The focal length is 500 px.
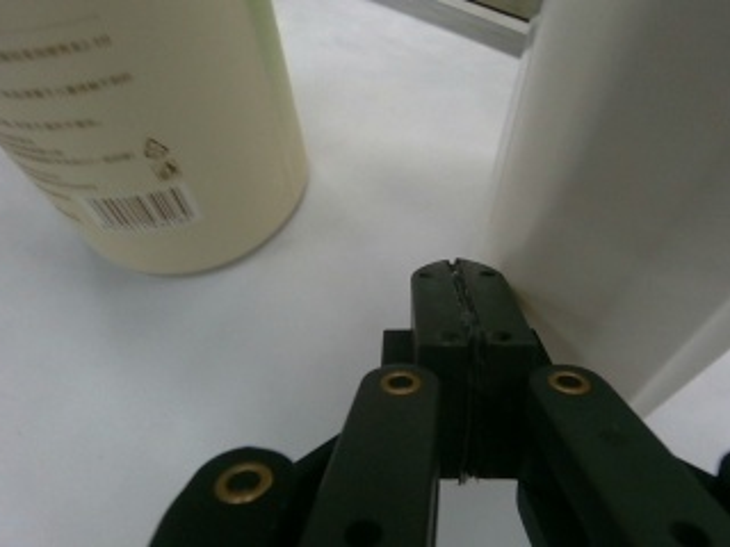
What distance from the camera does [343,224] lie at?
168 millimetres

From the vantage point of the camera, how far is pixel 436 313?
0.088 meters

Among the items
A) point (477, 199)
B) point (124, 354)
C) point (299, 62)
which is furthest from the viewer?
point (299, 62)

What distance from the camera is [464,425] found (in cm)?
8.0

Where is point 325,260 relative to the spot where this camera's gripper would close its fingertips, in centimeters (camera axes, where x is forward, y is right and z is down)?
(5.0, -3.1, -1.2)

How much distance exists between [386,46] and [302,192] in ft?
0.303

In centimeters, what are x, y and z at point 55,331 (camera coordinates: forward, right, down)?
(15.4, -9.1, 1.7)

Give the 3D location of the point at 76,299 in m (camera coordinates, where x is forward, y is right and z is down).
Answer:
(0.160, -0.088, 0.008)

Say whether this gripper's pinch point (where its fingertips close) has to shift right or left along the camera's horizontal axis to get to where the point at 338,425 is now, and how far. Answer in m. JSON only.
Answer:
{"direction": "left", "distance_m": 0.026}

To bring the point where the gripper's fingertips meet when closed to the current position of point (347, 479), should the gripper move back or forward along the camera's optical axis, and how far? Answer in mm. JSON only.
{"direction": "back", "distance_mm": 56}

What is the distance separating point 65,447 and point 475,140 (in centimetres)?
16.2

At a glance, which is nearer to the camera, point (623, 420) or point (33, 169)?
point (623, 420)

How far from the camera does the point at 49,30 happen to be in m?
0.093

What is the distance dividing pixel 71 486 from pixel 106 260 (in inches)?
2.74

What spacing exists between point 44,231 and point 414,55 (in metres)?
0.158

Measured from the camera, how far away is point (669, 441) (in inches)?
4.74

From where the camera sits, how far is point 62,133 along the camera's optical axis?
111mm

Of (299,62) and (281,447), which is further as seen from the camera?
(299,62)

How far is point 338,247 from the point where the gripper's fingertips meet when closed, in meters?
0.061

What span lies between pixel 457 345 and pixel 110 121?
8.7 cm

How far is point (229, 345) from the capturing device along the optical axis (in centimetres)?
14.7

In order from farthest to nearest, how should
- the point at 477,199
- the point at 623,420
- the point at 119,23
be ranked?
the point at 477,199 → the point at 119,23 → the point at 623,420

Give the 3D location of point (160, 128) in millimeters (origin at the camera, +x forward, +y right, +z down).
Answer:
(115, -45, -32)

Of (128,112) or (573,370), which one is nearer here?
(573,370)

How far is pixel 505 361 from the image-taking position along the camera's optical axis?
0.077 meters

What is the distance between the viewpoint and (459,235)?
0.162 metres

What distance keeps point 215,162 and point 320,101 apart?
88 millimetres
